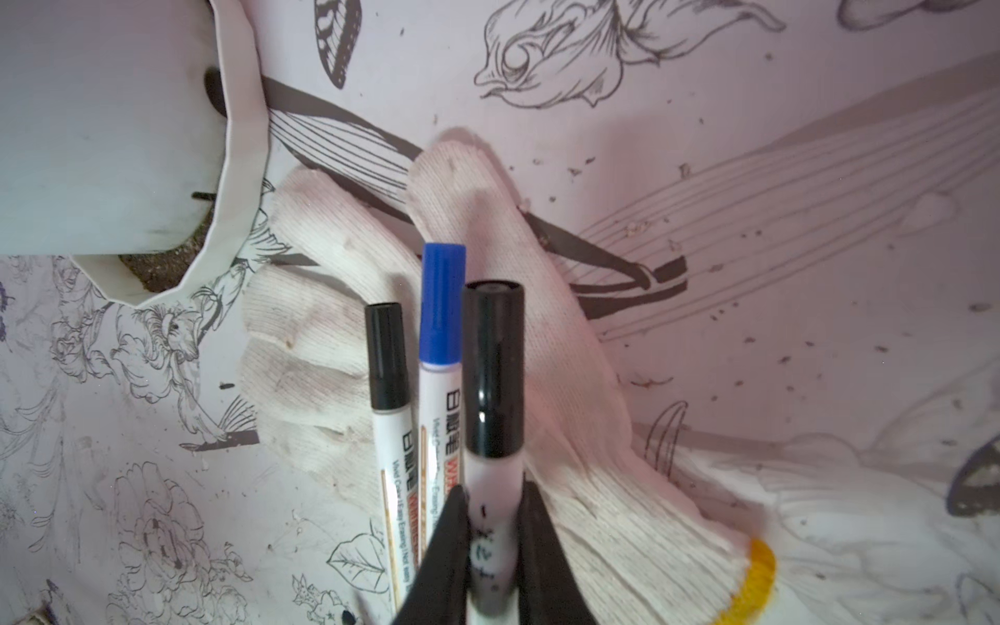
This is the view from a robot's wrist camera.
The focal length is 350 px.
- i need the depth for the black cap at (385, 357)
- 12.2 centimetres, roughly.
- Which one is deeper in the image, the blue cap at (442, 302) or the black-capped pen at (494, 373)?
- The blue cap is further.
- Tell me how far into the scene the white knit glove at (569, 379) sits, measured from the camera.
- Maybe 11.1 centimetres.
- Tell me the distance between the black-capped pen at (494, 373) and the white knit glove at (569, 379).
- Roughly 4.6 centimetres in a straight line.
